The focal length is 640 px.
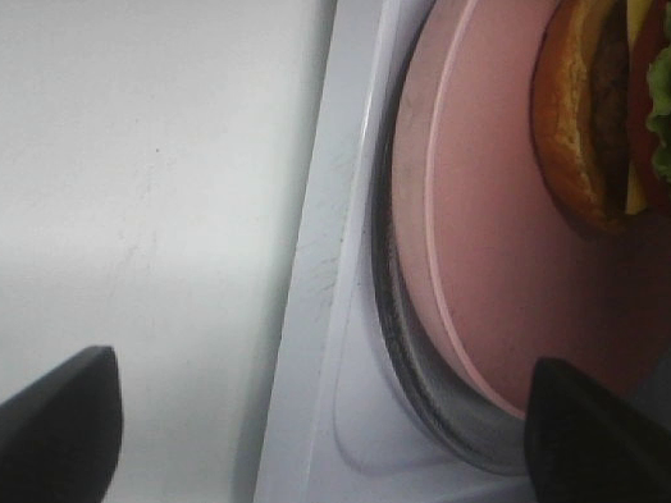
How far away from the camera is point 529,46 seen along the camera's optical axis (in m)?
0.253

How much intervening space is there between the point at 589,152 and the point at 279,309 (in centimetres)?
13.5

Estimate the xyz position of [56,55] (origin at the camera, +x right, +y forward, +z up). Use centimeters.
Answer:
(-8.7, 20.0, 6.2)

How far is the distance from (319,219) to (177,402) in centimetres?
8.7

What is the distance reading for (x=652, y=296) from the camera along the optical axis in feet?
1.030

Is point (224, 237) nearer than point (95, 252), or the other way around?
point (95, 252)

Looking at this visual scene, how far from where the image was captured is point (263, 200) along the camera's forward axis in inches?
9.81

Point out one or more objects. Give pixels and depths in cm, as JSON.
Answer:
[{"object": "worktop", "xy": [114, 115], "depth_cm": 21.3}]

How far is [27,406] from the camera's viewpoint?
91mm

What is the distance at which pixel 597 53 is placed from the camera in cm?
23.9

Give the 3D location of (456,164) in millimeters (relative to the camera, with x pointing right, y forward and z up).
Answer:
(45, 240, 33)

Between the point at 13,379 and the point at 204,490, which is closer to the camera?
the point at 13,379

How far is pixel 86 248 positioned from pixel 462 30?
138mm

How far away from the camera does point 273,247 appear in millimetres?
254

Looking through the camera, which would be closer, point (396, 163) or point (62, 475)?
point (62, 475)

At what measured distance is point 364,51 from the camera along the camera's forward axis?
0.721 feet

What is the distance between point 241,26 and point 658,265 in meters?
0.226

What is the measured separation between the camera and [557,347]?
0.286 m
